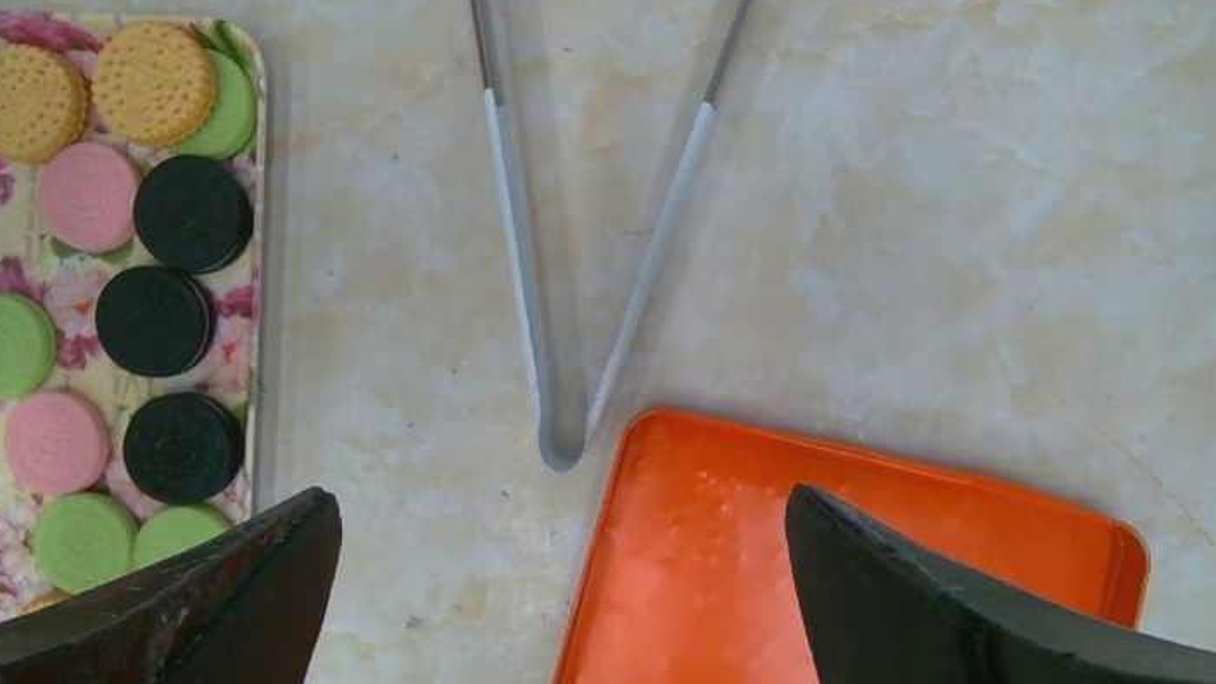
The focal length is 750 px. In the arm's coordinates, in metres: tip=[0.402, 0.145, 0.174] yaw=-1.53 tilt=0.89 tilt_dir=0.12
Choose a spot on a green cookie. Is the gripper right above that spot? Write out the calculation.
Green cookie: pixel (4, 334)
Where the gripper would land: (607, 456)
Error right in the image ≈ -0.254 m
Error up in the image ≈ 0.049 m
Image right, in the arm's axes = (cos(yaw), sin(yaw)) = (cos(-1.53), sin(-1.53)) = (0.041, -0.999)
Image up, in the arm's axes = (-sin(yaw), cos(yaw)) = (0.999, 0.041)
Move = error right · image right + error up · image up = -0.254 · (0.041, -0.999) + 0.049 · (0.999, 0.041) = (0.039, 0.256) m
Target = tip + move = (0.402, 0.145) + (0.039, 0.256) = (0.441, 0.401) m
Distance to move = √(0.039² + 0.256²) = 0.259 m
Lined up (within 0.02 m)? 0.259 ≥ 0.02, so no
